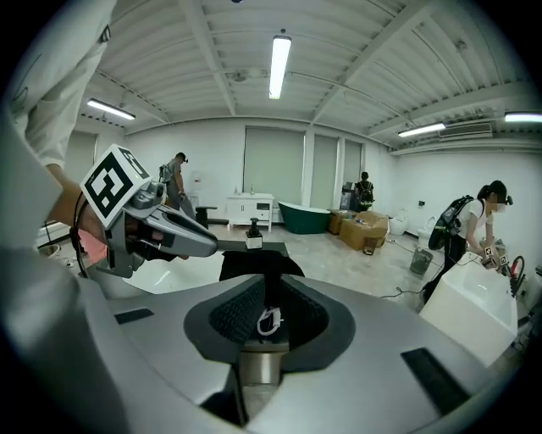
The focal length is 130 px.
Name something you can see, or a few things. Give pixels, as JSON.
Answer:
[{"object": "bag", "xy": [255, 264]}]

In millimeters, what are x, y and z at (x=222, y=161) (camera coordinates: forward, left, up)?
(3058, 1278, 1296)

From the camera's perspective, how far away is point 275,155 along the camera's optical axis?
10.515 feet

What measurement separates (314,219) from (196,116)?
12.738 ft

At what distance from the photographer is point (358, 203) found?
289.3 centimetres

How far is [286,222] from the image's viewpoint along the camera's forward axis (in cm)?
297.2

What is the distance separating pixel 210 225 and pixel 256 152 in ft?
7.244

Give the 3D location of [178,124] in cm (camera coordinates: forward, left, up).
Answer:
(272.1, 264.4, 247.4)

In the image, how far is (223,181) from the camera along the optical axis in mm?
3149

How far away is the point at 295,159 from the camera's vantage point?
3.257 meters

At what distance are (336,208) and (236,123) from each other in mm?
3587

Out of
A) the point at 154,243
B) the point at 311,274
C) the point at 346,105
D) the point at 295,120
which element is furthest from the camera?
the point at 295,120

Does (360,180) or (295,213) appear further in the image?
(360,180)

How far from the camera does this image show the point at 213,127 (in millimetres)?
2864

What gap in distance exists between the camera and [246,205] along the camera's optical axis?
2758mm

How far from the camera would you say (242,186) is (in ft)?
10.625

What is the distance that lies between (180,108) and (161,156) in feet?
4.810
